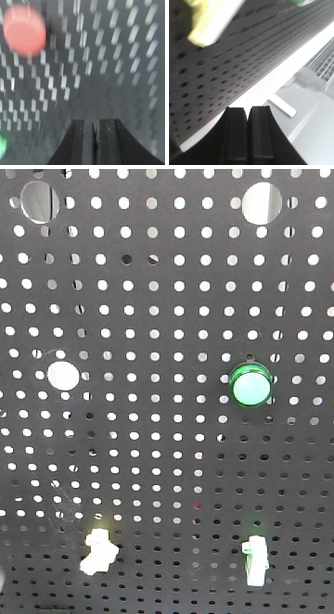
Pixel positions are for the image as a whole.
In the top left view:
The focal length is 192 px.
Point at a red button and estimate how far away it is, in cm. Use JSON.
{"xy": [25, 30], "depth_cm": 17.1}
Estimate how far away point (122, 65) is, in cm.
18.8
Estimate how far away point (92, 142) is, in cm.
8.7
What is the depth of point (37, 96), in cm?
22.9
